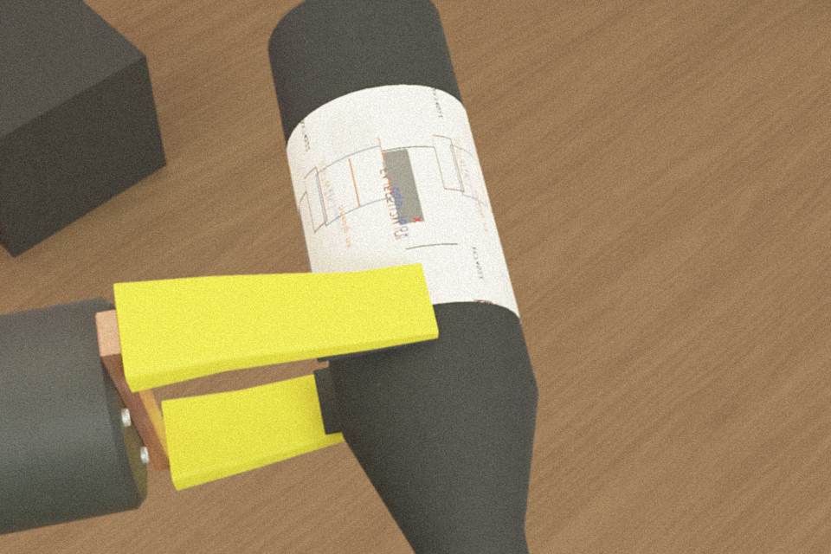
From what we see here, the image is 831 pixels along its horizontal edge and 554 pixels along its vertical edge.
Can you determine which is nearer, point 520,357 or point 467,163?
point 520,357

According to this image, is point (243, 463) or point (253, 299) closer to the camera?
point (253, 299)

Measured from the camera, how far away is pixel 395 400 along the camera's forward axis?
14.90 inches

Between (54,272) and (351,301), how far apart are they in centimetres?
161.1

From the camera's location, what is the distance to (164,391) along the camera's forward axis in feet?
5.877

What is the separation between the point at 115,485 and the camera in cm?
37.9

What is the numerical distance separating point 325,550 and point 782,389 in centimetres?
64.7

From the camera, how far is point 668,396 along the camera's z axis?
5.906 ft

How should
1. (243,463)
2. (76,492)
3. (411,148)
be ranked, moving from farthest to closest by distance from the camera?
(243,463), (411,148), (76,492)

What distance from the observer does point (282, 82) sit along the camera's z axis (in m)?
0.439

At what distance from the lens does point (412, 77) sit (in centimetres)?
42.2

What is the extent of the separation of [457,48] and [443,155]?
1.824 metres

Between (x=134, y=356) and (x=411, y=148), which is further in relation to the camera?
(x=411, y=148)

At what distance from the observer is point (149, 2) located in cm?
226.1

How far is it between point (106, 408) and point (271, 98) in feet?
5.878

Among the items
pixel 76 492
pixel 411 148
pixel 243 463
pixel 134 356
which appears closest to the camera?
pixel 134 356

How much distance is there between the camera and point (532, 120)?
210.8 cm

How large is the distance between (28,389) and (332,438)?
0.345ft

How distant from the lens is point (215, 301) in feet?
1.196

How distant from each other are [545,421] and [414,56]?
4.534 ft

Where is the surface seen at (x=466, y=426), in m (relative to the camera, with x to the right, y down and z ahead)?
(0.014, 0.041, 0.376)

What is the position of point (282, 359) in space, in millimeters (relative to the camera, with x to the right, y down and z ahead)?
(-36, 22, 367)

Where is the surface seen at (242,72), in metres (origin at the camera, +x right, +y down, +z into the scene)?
(-0.276, -0.327, 2.163)
